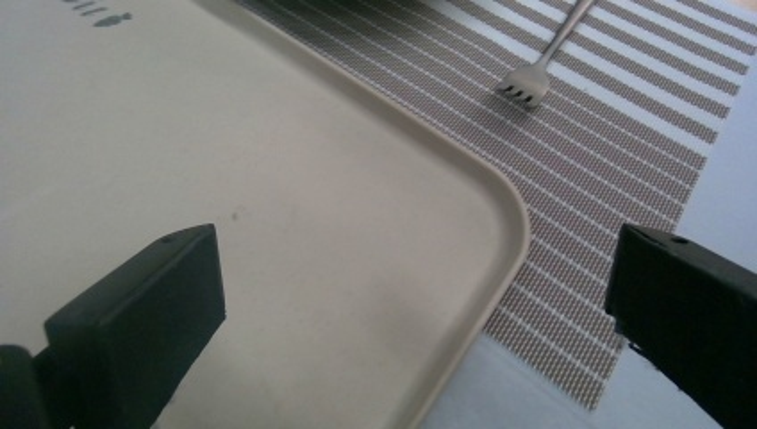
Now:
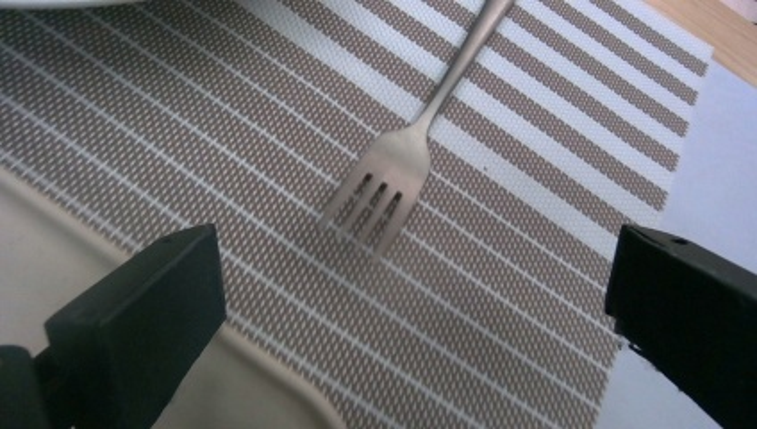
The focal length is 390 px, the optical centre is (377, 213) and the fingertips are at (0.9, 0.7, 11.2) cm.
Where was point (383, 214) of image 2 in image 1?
[521, 108]
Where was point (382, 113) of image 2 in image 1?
[515, 59]
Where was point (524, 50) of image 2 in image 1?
[609, 24]
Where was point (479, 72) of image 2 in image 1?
[577, 37]
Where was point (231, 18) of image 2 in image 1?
[423, 11]
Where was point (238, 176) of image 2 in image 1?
[436, 85]
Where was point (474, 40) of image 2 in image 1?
[572, 19]
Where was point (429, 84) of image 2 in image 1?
[544, 44]
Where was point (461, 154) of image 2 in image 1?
[568, 81]
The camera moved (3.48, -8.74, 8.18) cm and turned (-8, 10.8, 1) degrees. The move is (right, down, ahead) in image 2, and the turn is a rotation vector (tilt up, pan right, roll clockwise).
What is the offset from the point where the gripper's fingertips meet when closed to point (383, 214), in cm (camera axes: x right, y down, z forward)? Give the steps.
Same point in image 1: (521, 108)
Lens distortion: small
Corrected for the turn = (521, 108) rotated by (8, -10.8, -1) degrees = (444, 52)
Shift in y = 52 - 214 = -162 px
Pixels from centre = 52 - 213 = -161 px
Depth = (focal length * move down - pixels from centre * move ahead) / shift = (390 * (-8.74) - (-161) * 8.18) / (-162) = (-3408.6 - (-1316.98)) / (-162) = -2091.62 / (-162) = 12.9 cm
Right of the camera = (x - centre x) * depth / focal length = (383 - 377) * 12.9 / 390 = 0.2 cm
Down from the camera = (y - centre y) * depth / focal length = (214 - 213) * 12.9 / 390 = 0.0 cm
Offset = (right, down, depth) - fingertips = (0.2, 0.0, 12.9) - (0.9, 0.7, 11.2) = (-0.7, -0.7, 1.7) cm
Between the fingers? no
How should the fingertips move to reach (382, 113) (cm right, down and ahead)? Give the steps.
Same point in image 1: (515, 59)
Lens distortion: small
Corrected for the turn = (515, 59) rotated by (8, -10.8, -1) degrees = (440, -1)
Shift in y = -1 - 113 = -114 px
Pixels from centre = -1 - 213 = -214 px
Depth = (focal length * move down - pixels from centre * move ahead) / shift = (390 * (-8.74) - (-214) * 8.18) / (-114) = (-3408.6 - (-1750.52)) / (-114) = -1658.08 / (-114) = 14.5 cm
Right of the camera = (x - centre x) * depth / focal length = (382 - 377) * 14.5 / 390 = 0.2 cm
Down from the camera = (y - centre y) * depth / focal length = (113 - 213) * 14.5 / 390 = -3.7 cm
Offset = (right, down, depth) - fingertips = (0.2, -3.7, 14.5) - (0.9, 0.7, 11.2) = (-0.7, -4.4, 3.3) cm
Between the fingers? no
